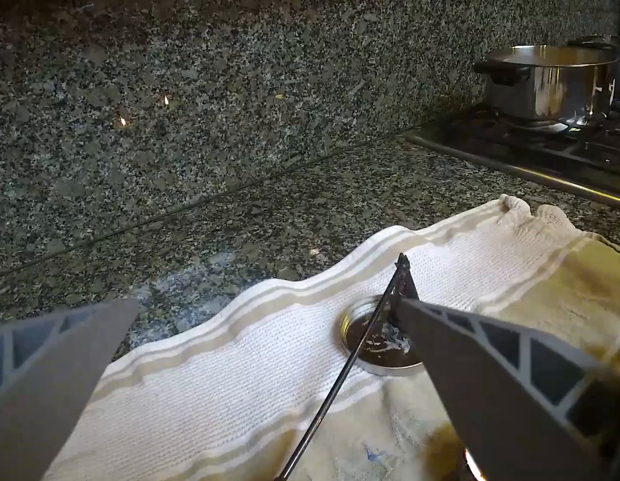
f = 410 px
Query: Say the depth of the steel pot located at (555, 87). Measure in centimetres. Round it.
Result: From where the picture was taken, the steel pot located at (555, 87) is about 56 cm away.
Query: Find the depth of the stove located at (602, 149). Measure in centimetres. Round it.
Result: The camera is separated from the stove located at (602, 149) by 54 cm.
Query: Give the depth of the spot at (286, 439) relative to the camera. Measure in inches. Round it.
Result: The camera is separated from the spot at (286, 439) by 11 in.
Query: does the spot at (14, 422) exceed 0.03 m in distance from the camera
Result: Yes
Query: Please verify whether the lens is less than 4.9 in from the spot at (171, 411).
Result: No
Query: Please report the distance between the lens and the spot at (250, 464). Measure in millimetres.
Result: Relative to the camera, the spot at (250, 464) sits at a depth of 258 mm.
